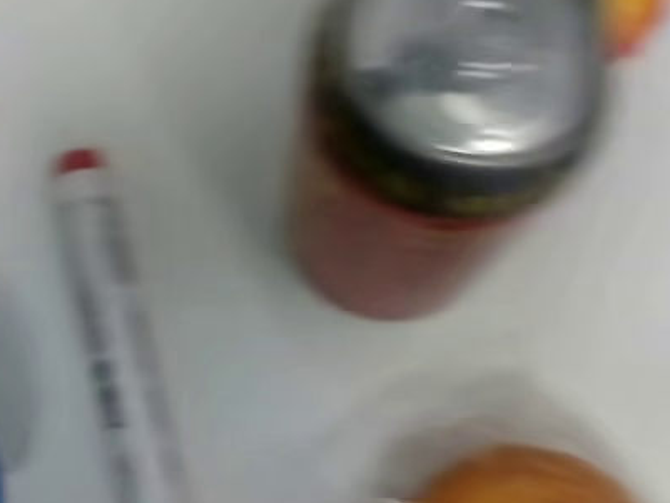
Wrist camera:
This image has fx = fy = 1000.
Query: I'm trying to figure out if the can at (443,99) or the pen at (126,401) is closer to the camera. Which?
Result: can
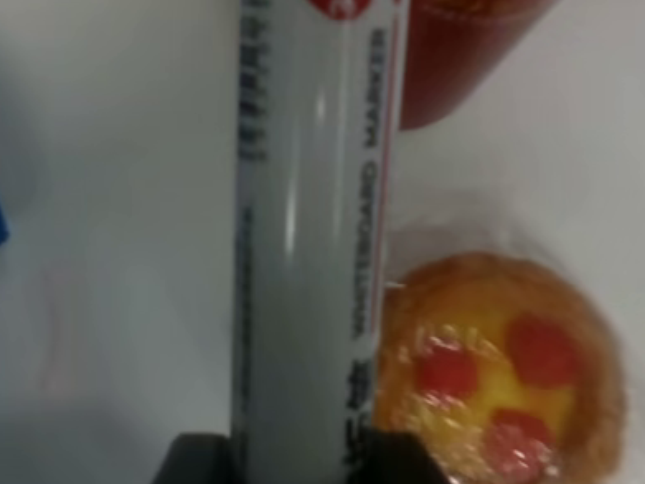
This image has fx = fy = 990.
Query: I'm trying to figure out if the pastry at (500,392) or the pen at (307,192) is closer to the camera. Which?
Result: pen
